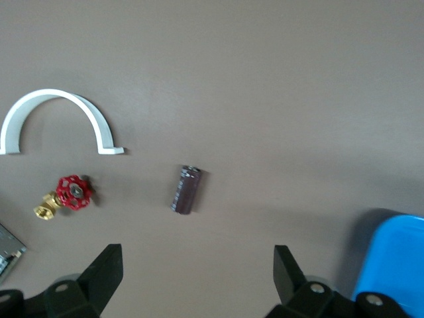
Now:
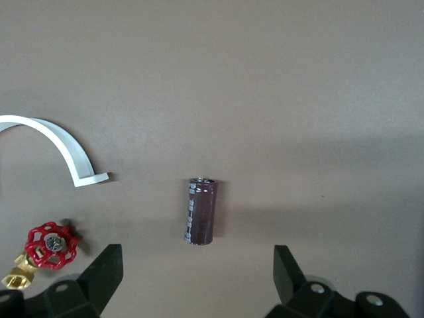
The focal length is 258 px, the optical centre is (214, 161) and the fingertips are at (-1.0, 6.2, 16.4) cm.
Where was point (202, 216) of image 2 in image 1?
[186, 194]
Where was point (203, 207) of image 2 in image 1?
[188, 187]
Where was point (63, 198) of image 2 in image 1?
[86, 159]
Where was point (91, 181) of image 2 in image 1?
[110, 151]
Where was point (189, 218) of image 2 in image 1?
[177, 193]
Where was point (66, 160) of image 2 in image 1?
[95, 132]
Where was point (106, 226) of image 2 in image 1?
[114, 187]
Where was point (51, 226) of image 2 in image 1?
[75, 178]
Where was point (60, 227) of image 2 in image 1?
[81, 180]
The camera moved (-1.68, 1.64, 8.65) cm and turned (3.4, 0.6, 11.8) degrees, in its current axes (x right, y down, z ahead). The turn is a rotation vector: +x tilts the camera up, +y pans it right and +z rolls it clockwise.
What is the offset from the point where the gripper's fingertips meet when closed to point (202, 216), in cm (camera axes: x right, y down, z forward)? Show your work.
Same point in image 1: (186, 194)
Lens distortion: small
Corrected for the turn = (186, 194) rotated by (-3.4, -0.6, -11.8) degrees = (192, 215)
Disparity in x = 192 - 202 = -10 px
Pixels from centre = 192 - 214 = -22 px
Depth = (focal length · move right - pixels from centre · move ahead) / disparity = (258 · (-1.68) - (-22) · 8.65) / (-10) = (-433.44 - (-190.3)) / (-10) = -243.14 / (-10) = 24.3 cm
Right of the camera = (x - centre x) · depth / focal length = (202 - 214) · 24.3 / 258 = -1.1 cm
Down from the camera = (y - centre y) · depth / focal length = (216 - 161) · 24.3 / 258 = 5.2 cm
Offset = (right, down, depth) - fingertips = (-1.1, 5.2, 24.3) - (-1.0, 6.2, 16.4) = (-0.1, -1.0, 7.9) cm
Is that point where the fingertips would close? no
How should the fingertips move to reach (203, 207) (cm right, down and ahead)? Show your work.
Same point in image 1: (188, 187)
Lens distortion: small
Corrected for the turn = (188, 187) rotated by (-3.4, -0.6, -11.8) degrees = (193, 208)
Disparity in x = 193 - 203 = -10 px
Pixels from centre = 193 - 214 = -21 px
Depth = (focal length · move right - pixels from centre · move ahead) / disparity = (258 · (-1.68) - (-21) · 8.65) / (-10) = (-433.44 - (-181.65)) / (-10) = -251.79 / (-10) = 25.2 cm
Right of the camera = (x - centre x) · depth / focal length = (203 - 214) · 25.2 / 258 = -1.1 cm
Down from the camera = (y - centre y) · depth / focal length = (207 - 161) · 25.2 / 258 = 4.5 cm
Offset = (right, down, depth) - fingertips = (-1.1, 4.5, 25.2) - (-1.0, 6.2, 16.4) = (-0.1, -1.7, 8.8) cm
Is that point where the fingertips would close? no
